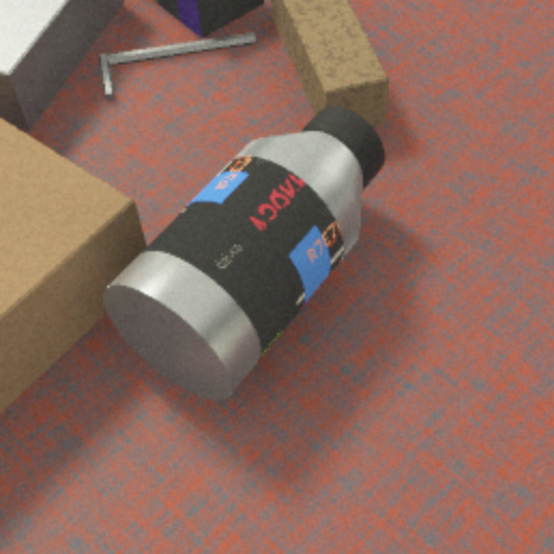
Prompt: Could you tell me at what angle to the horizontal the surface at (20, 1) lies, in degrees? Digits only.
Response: 0

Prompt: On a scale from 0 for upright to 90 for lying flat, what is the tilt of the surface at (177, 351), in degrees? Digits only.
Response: 0

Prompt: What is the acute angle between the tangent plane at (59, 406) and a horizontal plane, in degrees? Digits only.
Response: 0

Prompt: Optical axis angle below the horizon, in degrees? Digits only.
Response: 53

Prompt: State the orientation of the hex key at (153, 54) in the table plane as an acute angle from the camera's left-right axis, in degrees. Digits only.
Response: 12

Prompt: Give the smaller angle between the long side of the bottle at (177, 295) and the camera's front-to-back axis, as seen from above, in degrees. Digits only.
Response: 38

